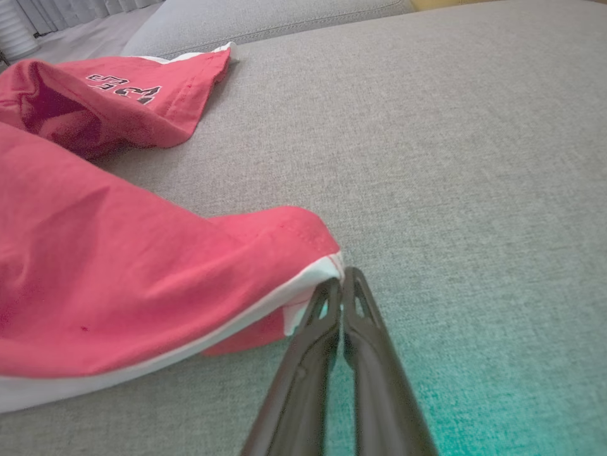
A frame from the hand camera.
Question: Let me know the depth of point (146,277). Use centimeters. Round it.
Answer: 10 cm.

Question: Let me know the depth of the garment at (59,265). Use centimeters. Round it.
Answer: 12 cm.

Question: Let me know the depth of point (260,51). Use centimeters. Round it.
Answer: 30 cm.

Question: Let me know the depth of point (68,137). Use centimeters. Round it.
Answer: 19 cm.

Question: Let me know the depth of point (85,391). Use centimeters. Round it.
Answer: 11 cm.

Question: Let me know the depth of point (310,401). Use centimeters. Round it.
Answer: 6 cm.

